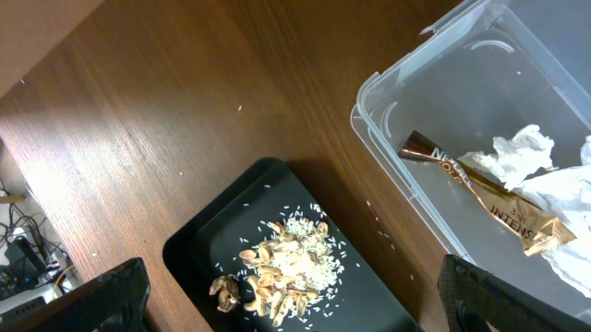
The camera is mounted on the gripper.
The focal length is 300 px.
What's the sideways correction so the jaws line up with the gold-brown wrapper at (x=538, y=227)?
Right by 0.224m
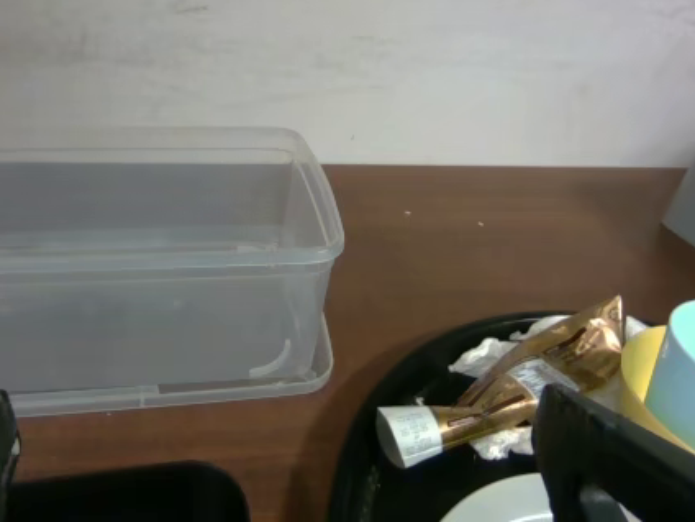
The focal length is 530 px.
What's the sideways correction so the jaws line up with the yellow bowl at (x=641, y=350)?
Right by 0.205m
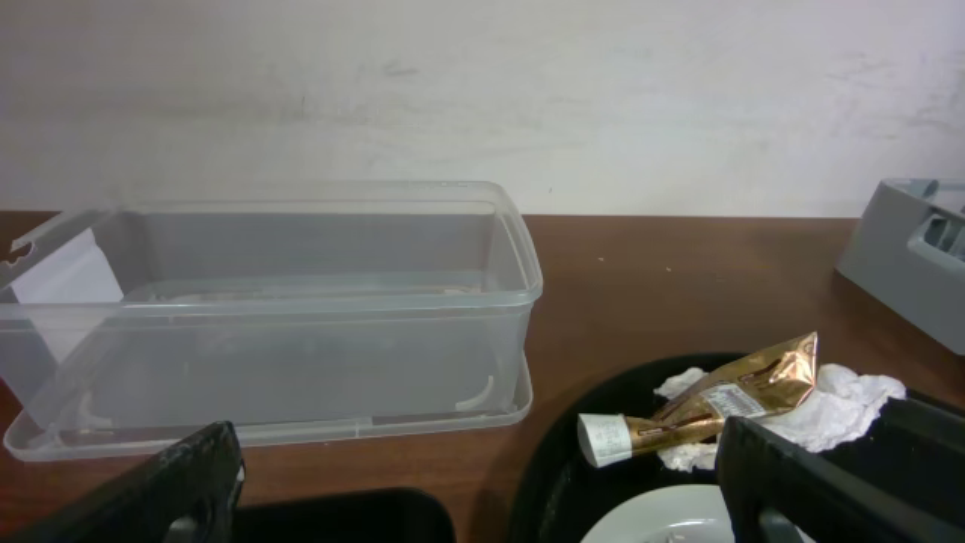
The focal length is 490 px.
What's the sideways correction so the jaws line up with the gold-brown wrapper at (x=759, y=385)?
Right by 0.171m
